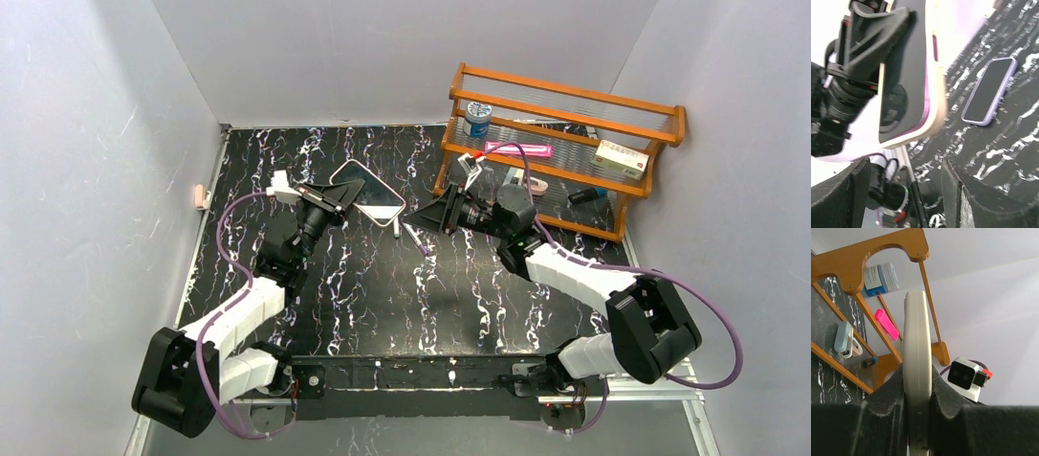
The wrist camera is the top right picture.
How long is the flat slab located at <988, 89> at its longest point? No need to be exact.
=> Best guess, 158 mm.
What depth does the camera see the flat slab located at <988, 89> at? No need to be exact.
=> Estimated at 491 mm.
